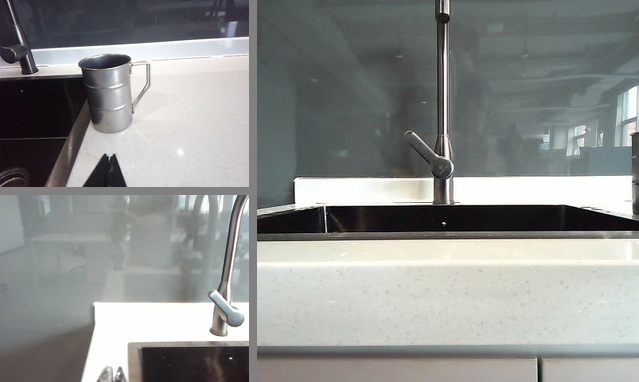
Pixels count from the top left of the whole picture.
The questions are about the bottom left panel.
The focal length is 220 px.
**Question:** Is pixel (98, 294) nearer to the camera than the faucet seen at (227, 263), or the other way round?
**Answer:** The faucet seen at (227, 263) is closer.

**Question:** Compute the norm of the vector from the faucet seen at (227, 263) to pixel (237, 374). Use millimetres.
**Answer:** The distance is about 267mm.

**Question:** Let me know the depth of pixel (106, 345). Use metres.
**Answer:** 0.547m from the camera.

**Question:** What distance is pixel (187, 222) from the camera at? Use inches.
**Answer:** That's 23.0in.

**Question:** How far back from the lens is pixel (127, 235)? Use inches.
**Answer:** The depth is 23.4in.

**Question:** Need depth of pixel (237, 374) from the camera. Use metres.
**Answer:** I'd say 0.533m.

